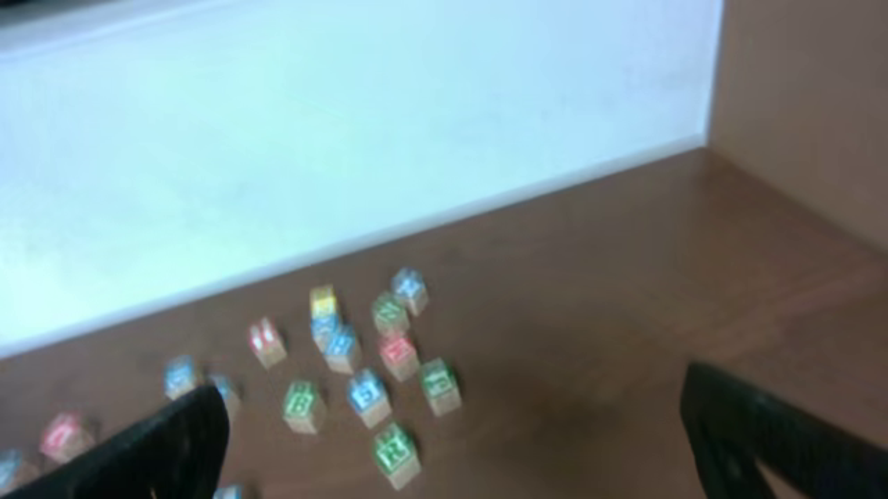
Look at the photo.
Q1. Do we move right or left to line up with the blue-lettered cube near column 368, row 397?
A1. left

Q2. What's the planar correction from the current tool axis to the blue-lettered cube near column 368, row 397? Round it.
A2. 0.07 m to the left; 0.25 m down

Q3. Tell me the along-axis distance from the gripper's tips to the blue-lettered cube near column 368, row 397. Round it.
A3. 0.27 m

